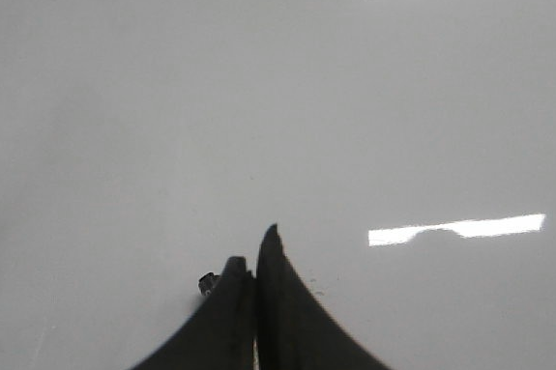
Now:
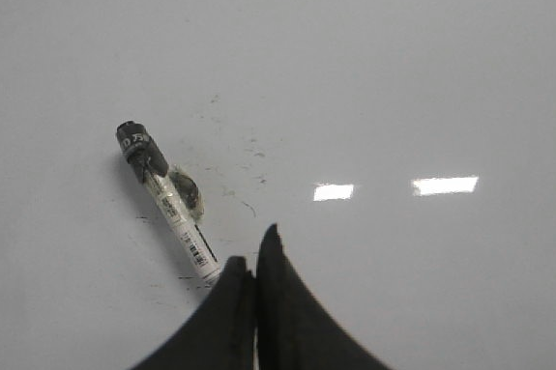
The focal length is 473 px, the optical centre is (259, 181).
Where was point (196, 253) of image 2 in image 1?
out of view
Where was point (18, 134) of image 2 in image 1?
[118, 281]
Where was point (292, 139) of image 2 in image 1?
[347, 279]
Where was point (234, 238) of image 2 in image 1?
out of view
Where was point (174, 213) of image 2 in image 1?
hidden
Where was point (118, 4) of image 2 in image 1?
[194, 166]
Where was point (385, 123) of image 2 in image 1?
[429, 262]
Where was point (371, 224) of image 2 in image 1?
[424, 357]
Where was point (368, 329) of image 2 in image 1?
out of view
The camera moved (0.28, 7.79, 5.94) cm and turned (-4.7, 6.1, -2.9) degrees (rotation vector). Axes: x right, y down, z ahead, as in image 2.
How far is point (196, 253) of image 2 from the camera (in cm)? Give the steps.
In image 1: out of view, so can't triangulate
Estimated depth ≈ 30.2 cm
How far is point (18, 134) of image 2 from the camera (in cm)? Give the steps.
In image 1: (118, 281)
Lens distortion: small
With the camera's turn undone = (118, 281) rotated by (4.7, -6.1, 2.9) degrees = (59, 235)
Disparity in y = 235 − 134 = 101 px
Pixels from centre = 235 − 181 = 54 px
Depth = (focal length × move down − pixels from centre × move ahead) / disparity = (473 × 7.79 − 54 × 5.94) / 101 = (3684.67 − 320.76) / 101 = 3363.91 / 101 = 33.3 cm
